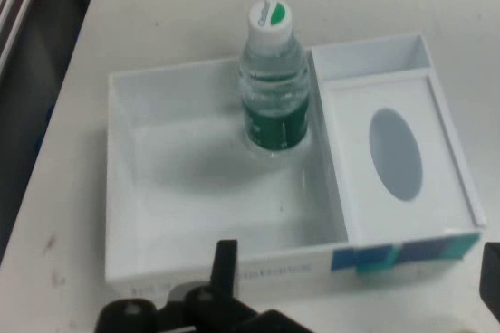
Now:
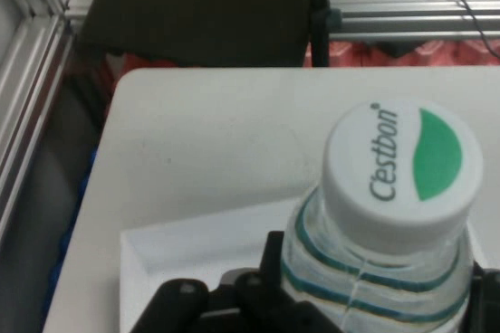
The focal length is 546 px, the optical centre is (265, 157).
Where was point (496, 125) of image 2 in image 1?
[469, 3]
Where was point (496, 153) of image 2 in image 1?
[466, 28]
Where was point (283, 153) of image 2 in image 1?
hidden
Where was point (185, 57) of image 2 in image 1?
out of view
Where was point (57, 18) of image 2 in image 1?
out of view
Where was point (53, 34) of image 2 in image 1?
out of view
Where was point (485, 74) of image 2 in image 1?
out of view
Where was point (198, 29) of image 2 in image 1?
out of view
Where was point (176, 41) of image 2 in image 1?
out of view
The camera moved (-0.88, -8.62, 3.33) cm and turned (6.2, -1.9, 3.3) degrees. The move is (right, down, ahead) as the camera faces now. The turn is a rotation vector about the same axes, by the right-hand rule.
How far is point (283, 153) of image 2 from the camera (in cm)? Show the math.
Same point in image 1: hidden, so can't triangulate
Estimated depth ~ 62.3 cm
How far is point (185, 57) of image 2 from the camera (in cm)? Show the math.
Same point in image 1: out of view, so can't triangulate
Estimated depth ~ 71.8 cm
